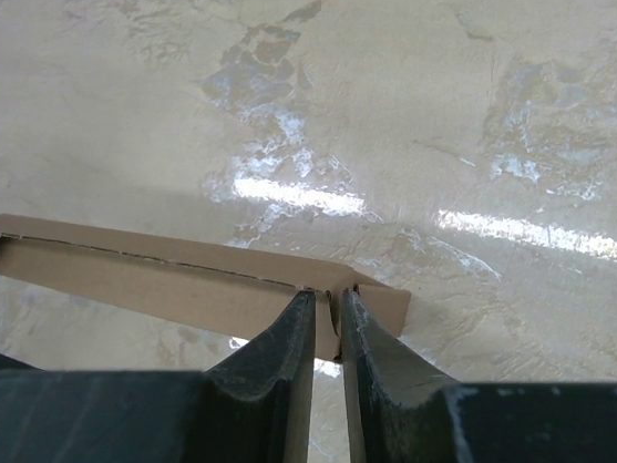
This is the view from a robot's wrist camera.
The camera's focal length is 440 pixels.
How far away from the viewer does the spot at pixel (x=141, y=332) sit? around 35.5 centimeters
Find the distance between the spot at pixel (x=261, y=83) and the camera. around 34.5 centimeters
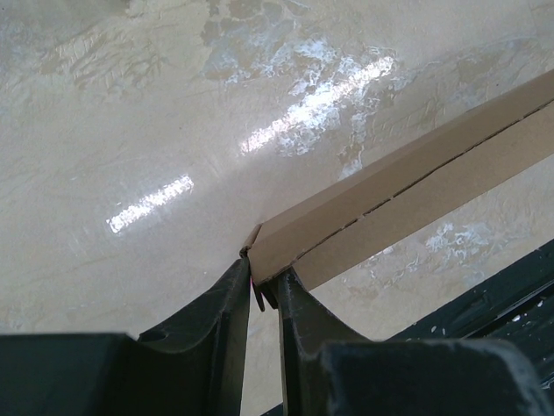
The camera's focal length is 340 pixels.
How far away from the viewer does the spot at pixel (x=323, y=119) sit? around 27.6 centimeters
Find the distance between the spot at pixel (x=344, y=307) and the camera. around 28.6 centimeters
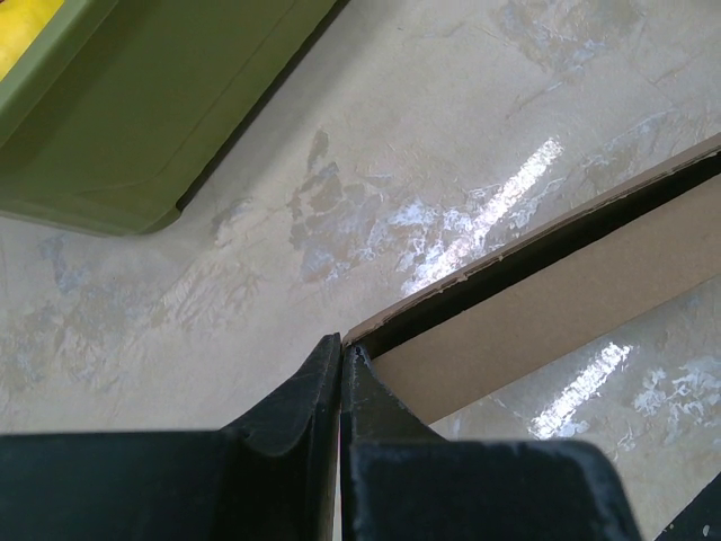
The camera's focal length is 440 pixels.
How far away from the viewer does the spot at pixel (x=266, y=76) sit? around 31.3 centimeters
Find the distance between the spot at pixel (x=367, y=186) and the camera. around 31.9 centimeters
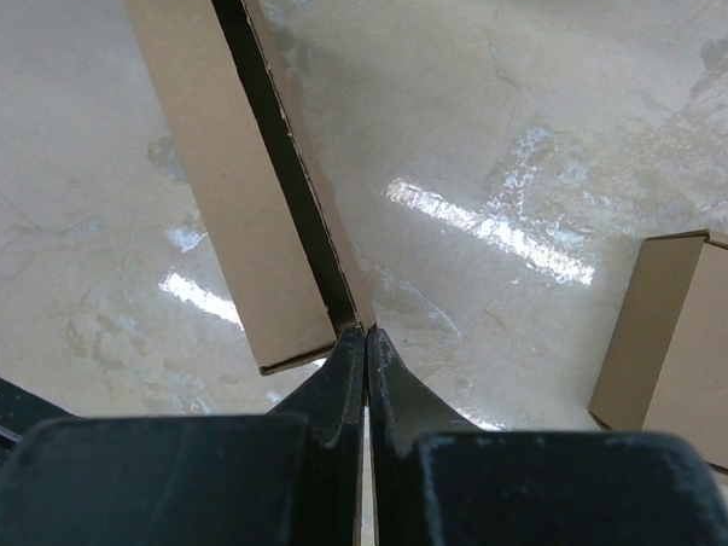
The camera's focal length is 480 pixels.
How far away from the viewer does the spot at pixel (x=65, y=166) sit? around 31.5 centimeters
Find the distance between the spot at pixel (x=400, y=186) and the camera. around 29.5 centimeters
